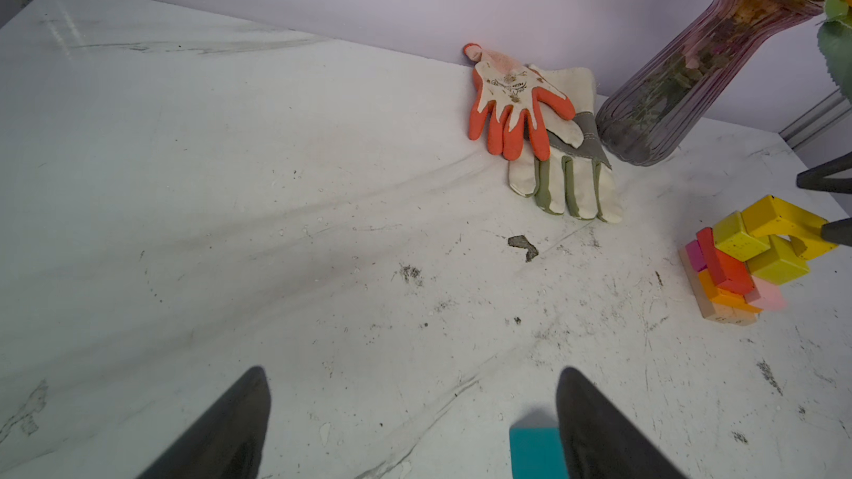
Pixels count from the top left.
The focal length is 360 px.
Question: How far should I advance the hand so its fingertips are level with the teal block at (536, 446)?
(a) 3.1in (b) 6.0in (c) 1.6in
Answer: a

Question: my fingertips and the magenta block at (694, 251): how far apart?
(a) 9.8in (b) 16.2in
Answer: b

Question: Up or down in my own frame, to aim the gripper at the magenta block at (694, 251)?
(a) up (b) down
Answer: b

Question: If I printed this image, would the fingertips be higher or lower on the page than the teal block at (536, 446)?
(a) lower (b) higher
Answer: b

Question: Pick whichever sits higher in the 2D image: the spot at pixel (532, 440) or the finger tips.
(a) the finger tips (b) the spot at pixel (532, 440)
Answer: a

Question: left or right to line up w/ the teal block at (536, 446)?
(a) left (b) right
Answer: b

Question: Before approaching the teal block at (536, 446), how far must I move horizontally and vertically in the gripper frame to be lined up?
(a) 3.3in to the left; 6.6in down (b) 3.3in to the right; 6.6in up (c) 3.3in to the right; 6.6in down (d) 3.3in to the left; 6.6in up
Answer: c

